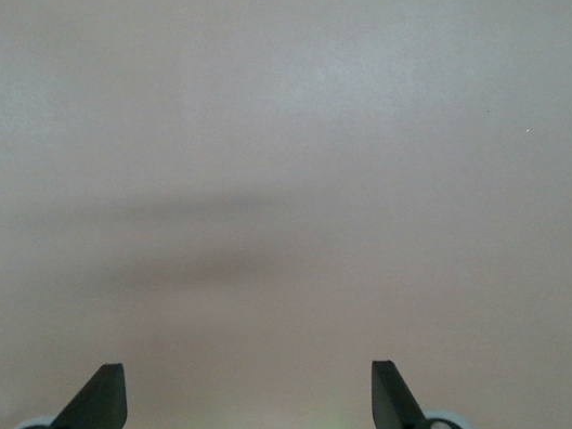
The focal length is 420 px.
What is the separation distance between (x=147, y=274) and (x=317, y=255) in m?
0.28

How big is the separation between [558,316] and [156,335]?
25.81 inches

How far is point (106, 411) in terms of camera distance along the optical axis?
132mm

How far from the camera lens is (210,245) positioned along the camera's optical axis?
2.163 ft

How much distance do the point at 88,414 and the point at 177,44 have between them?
0.57 meters

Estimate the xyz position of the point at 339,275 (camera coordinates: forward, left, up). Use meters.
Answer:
(0.668, -0.085, -0.097)

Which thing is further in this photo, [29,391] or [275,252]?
[29,391]

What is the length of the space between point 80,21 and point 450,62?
530 millimetres

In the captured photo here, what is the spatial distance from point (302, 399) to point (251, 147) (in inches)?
17.05

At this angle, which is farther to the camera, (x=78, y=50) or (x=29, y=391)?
(x=29, y=391)

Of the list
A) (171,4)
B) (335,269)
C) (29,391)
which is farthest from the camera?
(29,391)

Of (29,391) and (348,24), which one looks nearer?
(348,24)

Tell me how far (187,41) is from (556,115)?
54.2 cm

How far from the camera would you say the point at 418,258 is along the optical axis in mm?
660

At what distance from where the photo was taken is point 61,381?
0.71 metres

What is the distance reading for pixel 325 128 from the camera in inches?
24.38

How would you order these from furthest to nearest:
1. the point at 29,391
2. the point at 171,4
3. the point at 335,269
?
the point at 29,391, the point at 335,269, the point at 171,4

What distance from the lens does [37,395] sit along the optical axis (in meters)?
0.72

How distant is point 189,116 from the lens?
617mm

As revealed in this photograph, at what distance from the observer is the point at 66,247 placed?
2.169 ft

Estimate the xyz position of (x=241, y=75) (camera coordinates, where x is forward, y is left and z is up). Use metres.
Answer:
(0.604, 0.065, 0.201)

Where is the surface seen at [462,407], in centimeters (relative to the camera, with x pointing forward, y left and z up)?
(71.6, -30.0, -33.0)

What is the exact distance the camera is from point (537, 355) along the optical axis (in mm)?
694
